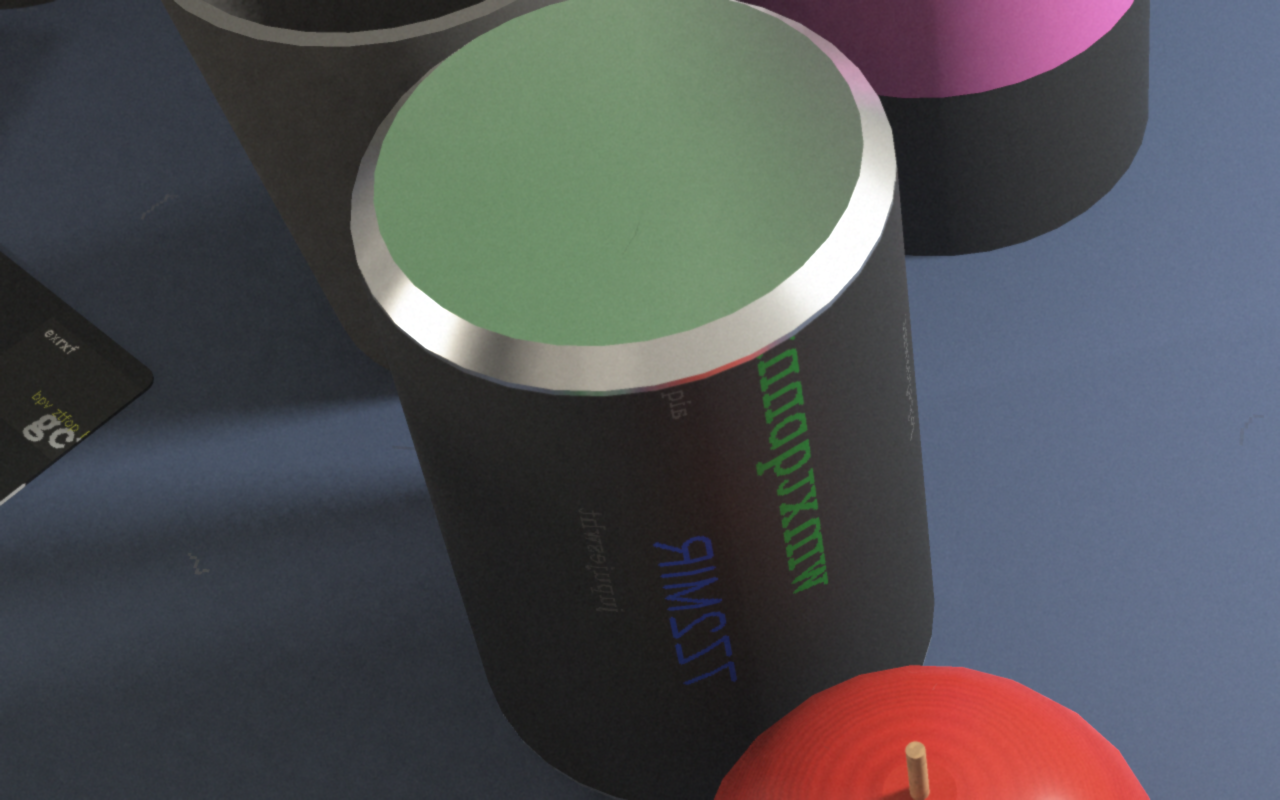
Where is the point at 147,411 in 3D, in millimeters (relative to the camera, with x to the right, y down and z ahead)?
(-89, 2, 496)

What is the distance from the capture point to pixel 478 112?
0.374 m

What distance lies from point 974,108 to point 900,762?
5.82 inches

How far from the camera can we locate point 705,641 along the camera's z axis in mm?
388

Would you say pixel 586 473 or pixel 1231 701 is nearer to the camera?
pixel 586 473

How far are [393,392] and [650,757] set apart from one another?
4.19 inches

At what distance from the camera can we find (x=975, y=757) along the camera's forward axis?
356mm

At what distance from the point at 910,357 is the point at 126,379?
17.3 cm

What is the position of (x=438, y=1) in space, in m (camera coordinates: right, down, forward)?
(-0.037, -0.072, 0.498)

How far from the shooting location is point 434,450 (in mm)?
377

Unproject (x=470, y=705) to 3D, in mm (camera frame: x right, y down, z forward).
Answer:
(-28, 50, 446)

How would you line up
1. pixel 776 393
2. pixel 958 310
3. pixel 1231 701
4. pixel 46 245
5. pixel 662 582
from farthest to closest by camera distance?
pixel 46 245
pixel 958 310
pixel 1231 701
pixel 662 582
pixel 776 393

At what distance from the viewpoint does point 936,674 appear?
0.373 meters

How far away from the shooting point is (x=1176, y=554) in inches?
17.56

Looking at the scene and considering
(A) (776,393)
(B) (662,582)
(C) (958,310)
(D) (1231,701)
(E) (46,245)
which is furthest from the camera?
(E) (46,245)

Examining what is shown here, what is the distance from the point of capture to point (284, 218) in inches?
18.60

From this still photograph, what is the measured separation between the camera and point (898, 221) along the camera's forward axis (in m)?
0.367

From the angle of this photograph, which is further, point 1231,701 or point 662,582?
point 1231,701

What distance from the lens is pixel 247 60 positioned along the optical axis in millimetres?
420

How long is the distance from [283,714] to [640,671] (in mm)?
82

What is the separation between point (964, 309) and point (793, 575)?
116 mm

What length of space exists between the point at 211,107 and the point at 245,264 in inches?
1.77

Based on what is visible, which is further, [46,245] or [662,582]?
[46,245]
